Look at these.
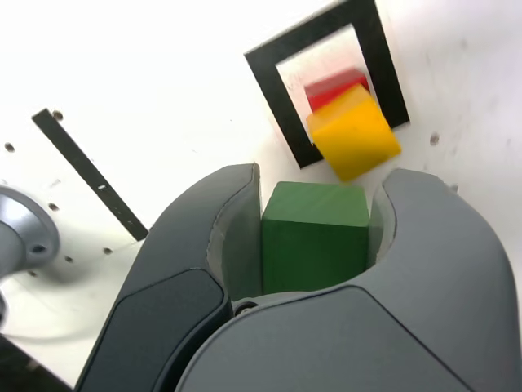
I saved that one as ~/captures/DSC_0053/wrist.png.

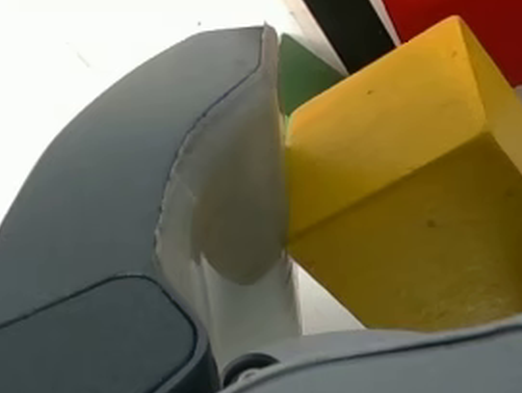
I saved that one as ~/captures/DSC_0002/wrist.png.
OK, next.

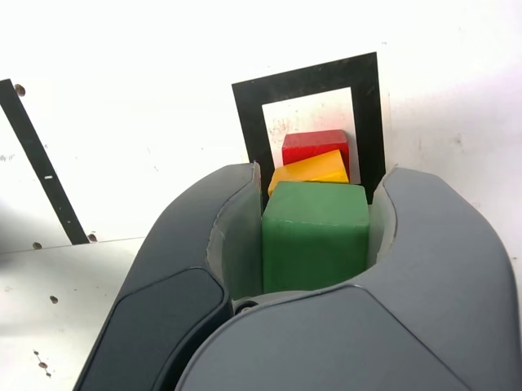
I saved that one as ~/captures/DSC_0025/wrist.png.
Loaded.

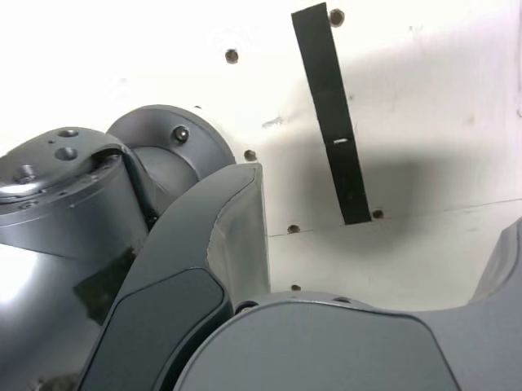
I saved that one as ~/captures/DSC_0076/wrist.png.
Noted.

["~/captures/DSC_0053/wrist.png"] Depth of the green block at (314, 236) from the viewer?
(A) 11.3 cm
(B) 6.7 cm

A

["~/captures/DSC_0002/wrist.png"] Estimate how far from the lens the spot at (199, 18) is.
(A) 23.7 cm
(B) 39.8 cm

A

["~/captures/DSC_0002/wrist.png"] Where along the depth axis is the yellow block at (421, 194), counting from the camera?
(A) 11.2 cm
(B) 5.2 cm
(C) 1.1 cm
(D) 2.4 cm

A

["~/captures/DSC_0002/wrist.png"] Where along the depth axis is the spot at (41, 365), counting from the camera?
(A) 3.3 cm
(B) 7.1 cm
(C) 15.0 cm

B

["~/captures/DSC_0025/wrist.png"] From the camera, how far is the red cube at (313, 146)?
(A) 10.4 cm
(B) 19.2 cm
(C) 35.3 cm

B

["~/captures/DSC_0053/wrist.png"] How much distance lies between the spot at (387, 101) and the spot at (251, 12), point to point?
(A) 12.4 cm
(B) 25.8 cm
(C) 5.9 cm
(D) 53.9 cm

A

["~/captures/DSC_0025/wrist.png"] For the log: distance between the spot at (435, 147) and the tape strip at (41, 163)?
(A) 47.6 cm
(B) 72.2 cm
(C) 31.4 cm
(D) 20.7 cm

C

